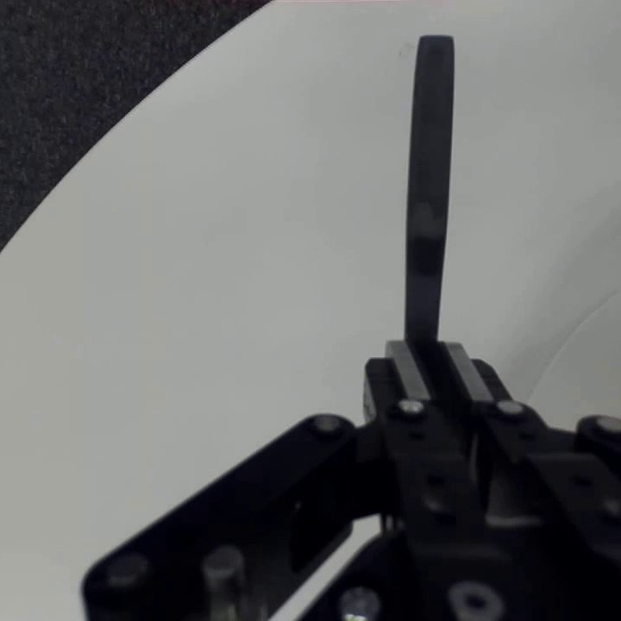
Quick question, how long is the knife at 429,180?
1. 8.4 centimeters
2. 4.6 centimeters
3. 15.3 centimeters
1.
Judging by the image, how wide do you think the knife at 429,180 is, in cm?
1.2 centimeters
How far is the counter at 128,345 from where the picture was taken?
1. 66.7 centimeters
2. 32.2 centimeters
2.
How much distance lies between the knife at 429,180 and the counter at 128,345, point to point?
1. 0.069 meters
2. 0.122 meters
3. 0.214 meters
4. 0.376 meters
3.
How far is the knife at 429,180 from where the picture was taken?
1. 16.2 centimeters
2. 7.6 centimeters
1.
